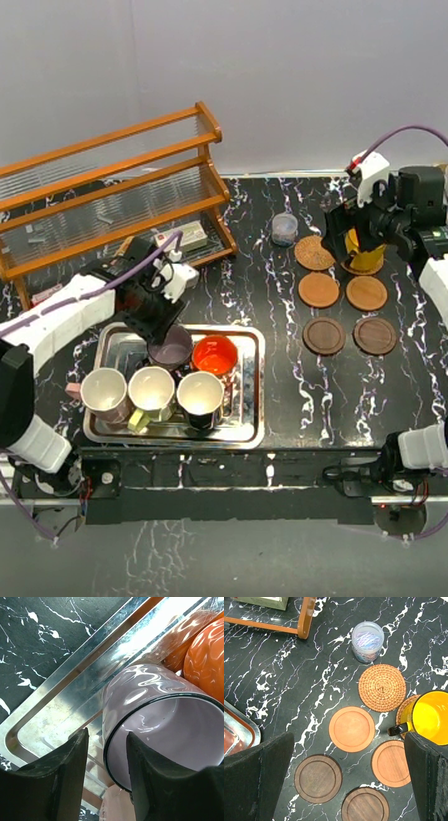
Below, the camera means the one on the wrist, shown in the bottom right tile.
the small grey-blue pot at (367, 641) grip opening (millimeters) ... 57
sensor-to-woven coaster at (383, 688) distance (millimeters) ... 381
